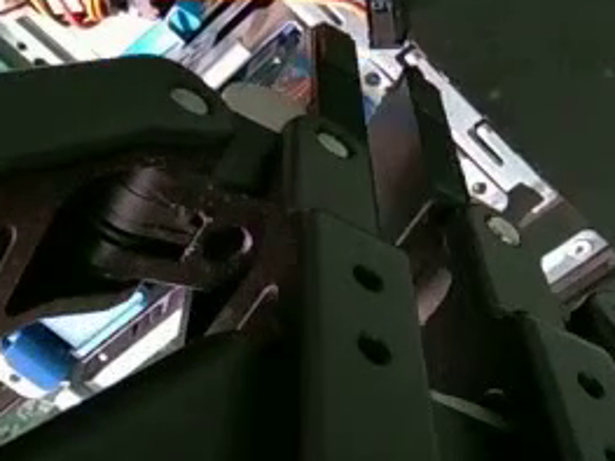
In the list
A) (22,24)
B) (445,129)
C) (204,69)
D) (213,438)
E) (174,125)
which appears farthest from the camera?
(22,24)

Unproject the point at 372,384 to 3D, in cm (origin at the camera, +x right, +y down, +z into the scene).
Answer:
(0.6, 1.3, 8.1)

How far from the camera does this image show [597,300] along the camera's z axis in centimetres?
12.4

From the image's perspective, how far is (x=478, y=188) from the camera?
0.206 metres

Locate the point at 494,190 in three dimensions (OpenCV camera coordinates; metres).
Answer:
(0.041, -0.009, 0.205)

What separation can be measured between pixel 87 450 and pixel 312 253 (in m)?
0.031

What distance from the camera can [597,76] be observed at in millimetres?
175

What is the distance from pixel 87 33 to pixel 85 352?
0.156 meters

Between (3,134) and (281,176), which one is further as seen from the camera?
(281,176)

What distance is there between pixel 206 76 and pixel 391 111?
62mm

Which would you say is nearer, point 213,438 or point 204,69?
point 213,438

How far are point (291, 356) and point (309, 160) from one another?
0.114ft

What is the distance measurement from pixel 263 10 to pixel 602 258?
9.3 cm

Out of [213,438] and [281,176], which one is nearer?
[213,438]

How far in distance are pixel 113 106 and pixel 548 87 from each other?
10.1 cm

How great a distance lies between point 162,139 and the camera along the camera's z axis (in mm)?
103

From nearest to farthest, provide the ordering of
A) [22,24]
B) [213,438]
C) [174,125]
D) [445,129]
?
[213,438], [174,125], [445,129], [22,24]

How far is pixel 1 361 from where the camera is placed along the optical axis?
0.784ft

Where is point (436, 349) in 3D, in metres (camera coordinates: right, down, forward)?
(0.016, 0.015, 0.119)

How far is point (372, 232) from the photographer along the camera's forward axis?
10.9 cm

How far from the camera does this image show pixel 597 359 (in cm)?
10.2

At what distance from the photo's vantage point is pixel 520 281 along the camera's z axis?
12.0 centimetres

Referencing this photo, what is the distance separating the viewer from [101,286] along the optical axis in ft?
0.356
